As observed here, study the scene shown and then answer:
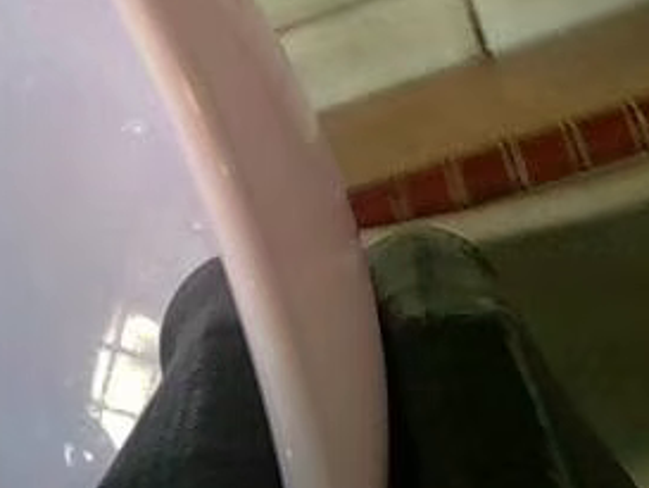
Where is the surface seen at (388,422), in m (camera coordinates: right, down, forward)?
(0.004, 0.012, 0.068)

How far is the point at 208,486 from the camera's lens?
0.059m

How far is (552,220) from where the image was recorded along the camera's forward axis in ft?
0.981

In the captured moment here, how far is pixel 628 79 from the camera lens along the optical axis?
0.331 meters

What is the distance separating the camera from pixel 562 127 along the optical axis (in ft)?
1.055

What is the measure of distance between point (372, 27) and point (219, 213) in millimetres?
325

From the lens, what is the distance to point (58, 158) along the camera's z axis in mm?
116

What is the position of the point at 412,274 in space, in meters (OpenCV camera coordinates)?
(0.007, 0.002, 0.078)

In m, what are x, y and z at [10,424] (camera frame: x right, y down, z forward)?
(-0.044, 0.025, 0.130)

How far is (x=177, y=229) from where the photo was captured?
0.366 feet

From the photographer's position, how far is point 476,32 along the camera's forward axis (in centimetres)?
37.1

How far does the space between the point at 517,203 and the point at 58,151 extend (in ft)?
0.695

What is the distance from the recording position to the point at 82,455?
0.126m

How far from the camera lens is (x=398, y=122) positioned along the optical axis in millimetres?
361
